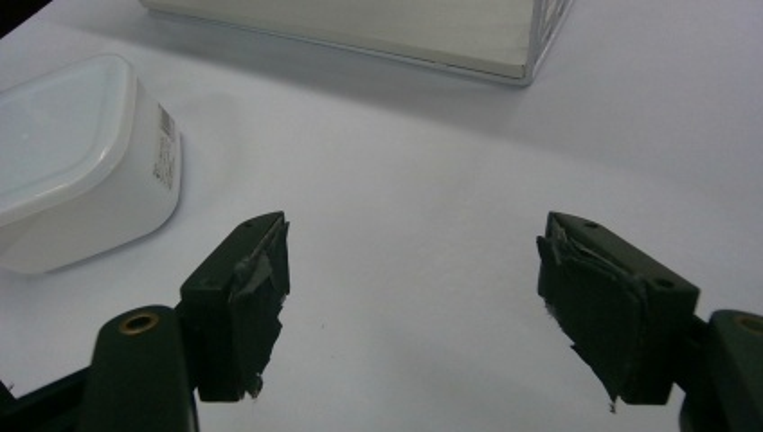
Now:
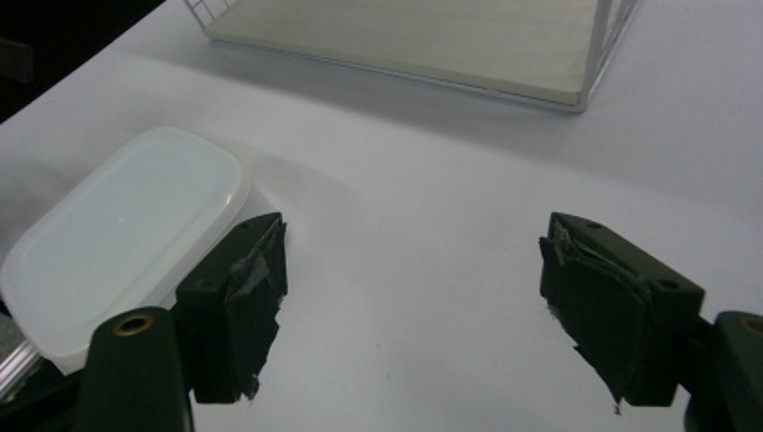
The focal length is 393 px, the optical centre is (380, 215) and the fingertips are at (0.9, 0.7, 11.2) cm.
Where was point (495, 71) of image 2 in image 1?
[442, 43]
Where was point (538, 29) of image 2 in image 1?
[486, 1]
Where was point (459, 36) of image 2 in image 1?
[407, 8]
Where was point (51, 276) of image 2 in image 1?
out of view
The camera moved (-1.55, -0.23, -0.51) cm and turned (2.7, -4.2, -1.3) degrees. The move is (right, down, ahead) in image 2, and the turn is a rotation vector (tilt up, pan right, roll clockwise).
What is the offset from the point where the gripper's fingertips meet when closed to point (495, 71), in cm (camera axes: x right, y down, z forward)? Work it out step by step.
In image 1: (442, 43)
Lens distortion: small
With the camera's turn undone = (442, 43) rotated by (-2.7, 4.2, 1.3) degrees = (474, 64)
Disparity in x = 474 - 495 = -21 px
Pixels from centre = 474 - 380 = 94 px
Depth = (focal length * move right - pixels from centre * move ahead) / disparity = (393 * (-1.55) - 94 * (-0.51)) / (-21) = (-609.15 - (-47.94)) / (-21) = -561.21 / (-21) = 26.7 cm
Right of the camera = (x - centre x) * depth / focal length = (495 - 380) * 26.7 / 393 = 7.8 cm
Down from the camera = (y - centre y) * depth / focal length = (71 - 215) * 26.7 / 393 = -9.8 cm
From the fingertips = (right, down, depth) - fingertips = (7.8, -9.8, 26.7) - (0.9, 0.7, 11.2) = (6.9, -10.5, 15.5) cm
Would the fingertips close on that exact spot? no
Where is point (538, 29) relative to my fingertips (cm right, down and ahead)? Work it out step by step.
In image 1: (486, 1)
Lens distortion: small
With the camera's turn undone = (486, 1) rotated by (-2.7, 4.2, 1.3) degrees = (519, 23)
Disparity in x = 519 - 538 = -19 px
Pixels from centre = 519 - 380 = 139 px
Depth = (focal length * move right - pixels from centre * move ahead) / disparity = (393 * (-1.55) - 139 * (-0.51)) / (-19) = (-609.15 - (-70.89)) / (-19) = -538.26 / (-19) = 28.3 cm
Right of the camera: about 11.5 cm
Down from the camera: about -13.5 cm
From the fingertips = (right, down, depth) - fingertips = (11.5, -13.5, 28.3) - (0.9, 0.7, 11.2) = (10.6, -14.2, 17.1) cm
Would the fingertips close on that exact spot? no
